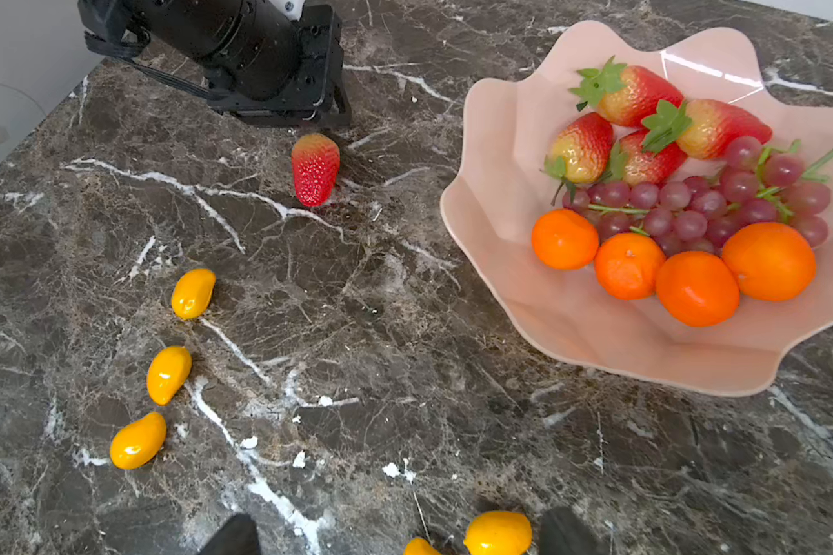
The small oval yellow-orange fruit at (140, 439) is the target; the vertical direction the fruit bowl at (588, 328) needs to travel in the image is down.
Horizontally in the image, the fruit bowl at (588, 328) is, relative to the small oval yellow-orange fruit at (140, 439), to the right.
